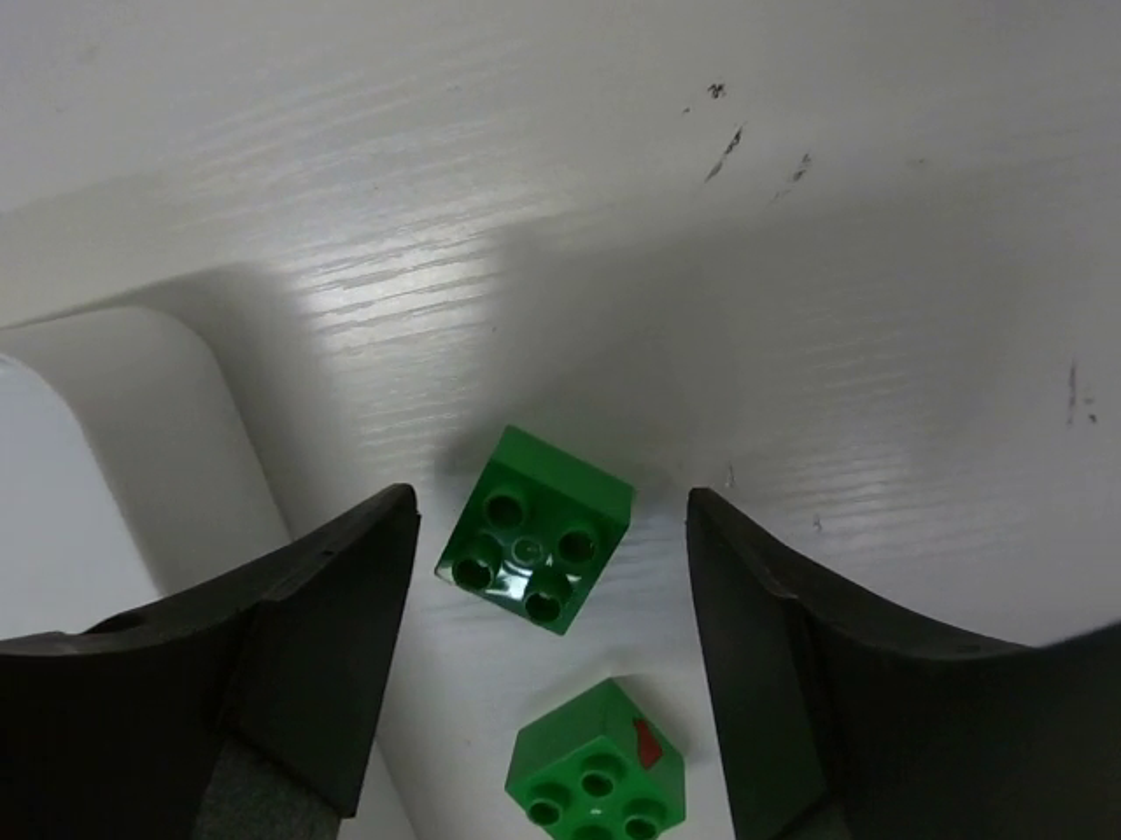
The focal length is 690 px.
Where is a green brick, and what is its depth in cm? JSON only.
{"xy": [543, 524], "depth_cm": 14.0}
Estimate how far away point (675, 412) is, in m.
0.147
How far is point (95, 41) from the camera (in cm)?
13.6
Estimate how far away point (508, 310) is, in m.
0.144
